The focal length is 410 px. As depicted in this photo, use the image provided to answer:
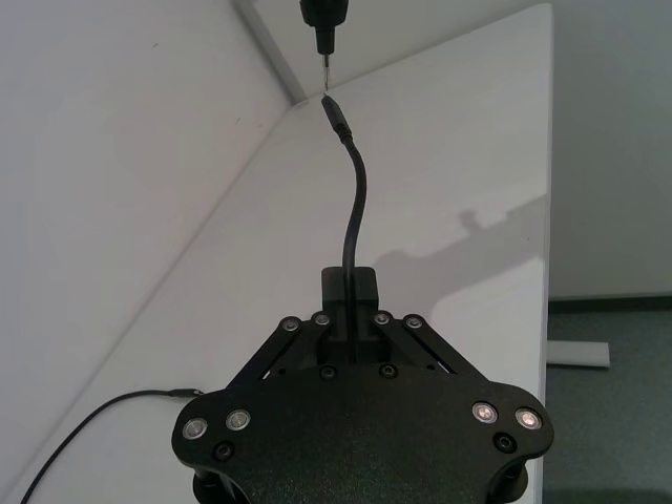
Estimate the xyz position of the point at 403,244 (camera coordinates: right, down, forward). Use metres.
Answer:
(0.066, -0.009, 0.398)

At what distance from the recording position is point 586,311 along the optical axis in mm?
1164

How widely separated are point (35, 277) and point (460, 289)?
49.5cm

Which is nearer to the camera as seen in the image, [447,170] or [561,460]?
[447,170]

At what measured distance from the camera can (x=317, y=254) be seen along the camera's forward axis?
0.45 m

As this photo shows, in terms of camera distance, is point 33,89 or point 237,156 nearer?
point 33,89

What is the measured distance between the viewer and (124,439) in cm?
40.8

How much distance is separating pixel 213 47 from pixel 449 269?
701 mm

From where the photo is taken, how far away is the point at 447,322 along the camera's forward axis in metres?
0.32

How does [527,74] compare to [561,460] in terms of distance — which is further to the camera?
[561,460]

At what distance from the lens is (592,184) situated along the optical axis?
0.88 m

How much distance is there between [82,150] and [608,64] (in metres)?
0.86

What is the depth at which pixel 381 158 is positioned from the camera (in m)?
0.55

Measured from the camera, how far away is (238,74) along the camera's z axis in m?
0.86

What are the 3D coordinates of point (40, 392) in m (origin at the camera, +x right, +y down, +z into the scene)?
(-0.349, 0.164, 0.484)

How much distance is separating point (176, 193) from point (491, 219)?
0.53m

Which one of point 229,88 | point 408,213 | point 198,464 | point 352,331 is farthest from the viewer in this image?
point 229,88

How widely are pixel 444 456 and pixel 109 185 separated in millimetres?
641

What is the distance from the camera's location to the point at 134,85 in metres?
0.65

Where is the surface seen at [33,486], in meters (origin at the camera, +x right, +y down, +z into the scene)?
(-0.323, 0.249, 0.438)

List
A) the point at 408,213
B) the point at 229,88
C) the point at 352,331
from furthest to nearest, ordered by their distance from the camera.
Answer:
the point at 229,88 > the point at 408,213 > the point at 352,331

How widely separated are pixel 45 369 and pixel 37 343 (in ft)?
0.11

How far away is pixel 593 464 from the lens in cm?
90.3
